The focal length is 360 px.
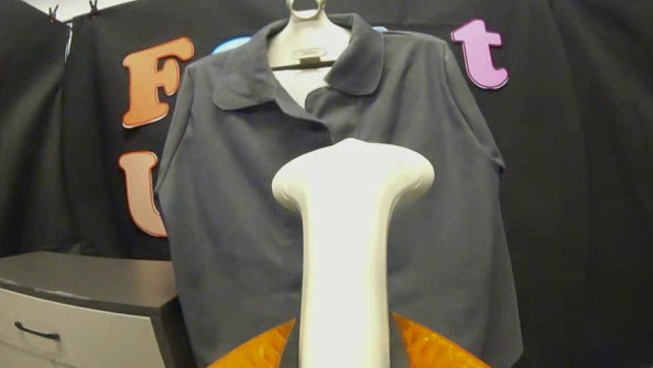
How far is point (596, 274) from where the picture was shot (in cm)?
91.9

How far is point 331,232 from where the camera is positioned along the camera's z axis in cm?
14.5

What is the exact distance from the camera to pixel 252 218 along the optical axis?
43.1cm

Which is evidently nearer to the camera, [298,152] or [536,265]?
[298,152]

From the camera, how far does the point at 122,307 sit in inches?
16.38

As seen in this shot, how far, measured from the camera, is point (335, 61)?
0.473 m

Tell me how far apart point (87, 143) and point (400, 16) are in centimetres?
121.7

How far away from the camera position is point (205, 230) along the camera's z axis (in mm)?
432

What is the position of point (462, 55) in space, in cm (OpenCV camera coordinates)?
(44.4, -48.0, 105.1)

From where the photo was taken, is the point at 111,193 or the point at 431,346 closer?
the point at 431,346

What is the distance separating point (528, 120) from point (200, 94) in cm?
100.2

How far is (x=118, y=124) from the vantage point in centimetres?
107.8

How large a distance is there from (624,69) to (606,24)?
22.6 cm

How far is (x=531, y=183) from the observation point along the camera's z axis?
3.272 feet

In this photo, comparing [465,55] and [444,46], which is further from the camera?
[465,55]

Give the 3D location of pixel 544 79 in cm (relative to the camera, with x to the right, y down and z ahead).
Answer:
(74.8, -41.1, 102.9)

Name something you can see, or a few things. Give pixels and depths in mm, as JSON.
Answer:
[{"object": "dark polo shirt", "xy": [247, 202], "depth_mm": 435}]

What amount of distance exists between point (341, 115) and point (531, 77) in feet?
3.146
